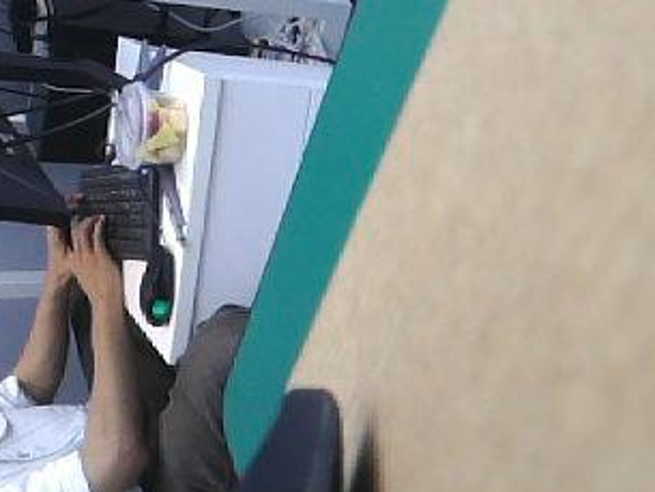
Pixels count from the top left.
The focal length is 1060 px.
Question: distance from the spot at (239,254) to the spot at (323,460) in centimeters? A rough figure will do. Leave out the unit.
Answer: 170

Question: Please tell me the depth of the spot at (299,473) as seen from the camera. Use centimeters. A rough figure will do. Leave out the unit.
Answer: 10

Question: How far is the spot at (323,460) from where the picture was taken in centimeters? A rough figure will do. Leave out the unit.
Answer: 10

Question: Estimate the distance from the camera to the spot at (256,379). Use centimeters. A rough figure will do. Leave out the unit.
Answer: 70

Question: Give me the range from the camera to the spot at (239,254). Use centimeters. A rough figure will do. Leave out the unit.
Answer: 179

